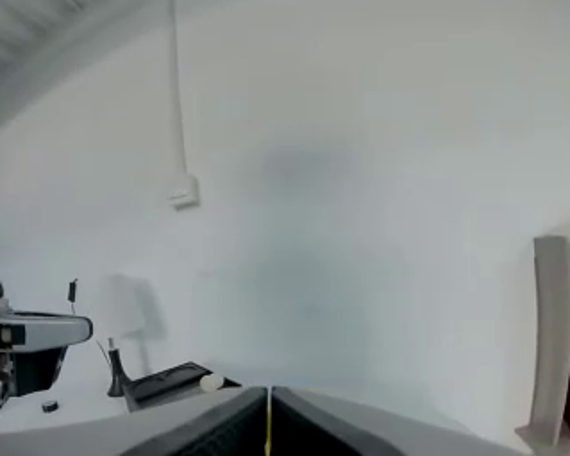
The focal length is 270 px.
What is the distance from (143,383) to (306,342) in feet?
1.471

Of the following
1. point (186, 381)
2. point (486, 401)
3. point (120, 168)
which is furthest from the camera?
point (120, 168)

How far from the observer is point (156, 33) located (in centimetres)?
92.1

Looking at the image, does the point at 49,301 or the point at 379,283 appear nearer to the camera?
the point at 379,283

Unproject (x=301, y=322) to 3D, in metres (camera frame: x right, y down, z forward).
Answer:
(0.046, 0.265, 0.725)

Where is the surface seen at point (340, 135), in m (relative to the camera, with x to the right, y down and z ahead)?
(0.160, -0.269, 0.762)

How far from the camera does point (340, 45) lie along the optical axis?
0.792 metres

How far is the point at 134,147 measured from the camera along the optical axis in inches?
34.23

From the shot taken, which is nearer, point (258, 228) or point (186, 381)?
point (186, 381)

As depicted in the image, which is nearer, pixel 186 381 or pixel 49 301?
pixel 186 381

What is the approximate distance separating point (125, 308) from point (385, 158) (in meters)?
0.847

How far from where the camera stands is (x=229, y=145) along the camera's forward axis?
0.811 m

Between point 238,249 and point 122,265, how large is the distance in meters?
0.431

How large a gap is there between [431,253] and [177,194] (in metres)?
0.748

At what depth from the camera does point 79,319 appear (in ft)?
0.712

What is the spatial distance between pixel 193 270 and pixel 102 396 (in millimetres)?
491

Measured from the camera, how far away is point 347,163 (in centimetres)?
75.1

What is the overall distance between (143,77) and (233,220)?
68.7 cm

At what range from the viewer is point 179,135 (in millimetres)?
844

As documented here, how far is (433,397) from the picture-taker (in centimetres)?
64.3

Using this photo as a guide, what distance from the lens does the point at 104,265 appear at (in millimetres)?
843

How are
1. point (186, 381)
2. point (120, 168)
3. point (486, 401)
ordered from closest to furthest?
1. point (186, 381)
2. point (486, 401)
3. point (120, 168)

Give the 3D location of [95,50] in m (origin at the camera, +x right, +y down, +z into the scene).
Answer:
(-0.850, -0.838, 0.976)
